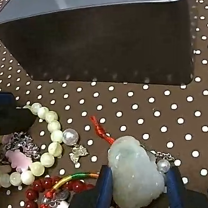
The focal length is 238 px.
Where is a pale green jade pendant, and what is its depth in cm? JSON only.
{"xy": [135, 178], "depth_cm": 11.1}
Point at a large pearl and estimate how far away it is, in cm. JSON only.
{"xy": [69, 136], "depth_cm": 14.9}
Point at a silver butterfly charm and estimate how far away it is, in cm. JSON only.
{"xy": [78, 152], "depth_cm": 14.7}
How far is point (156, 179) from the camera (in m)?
0.116
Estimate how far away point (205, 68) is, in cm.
16.2
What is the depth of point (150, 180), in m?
0.113
